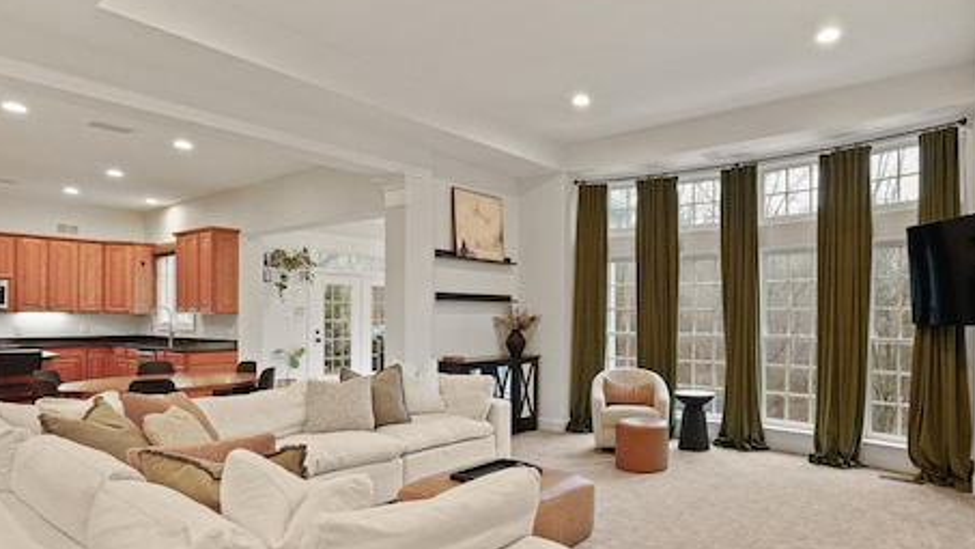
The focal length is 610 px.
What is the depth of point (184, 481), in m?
1.839
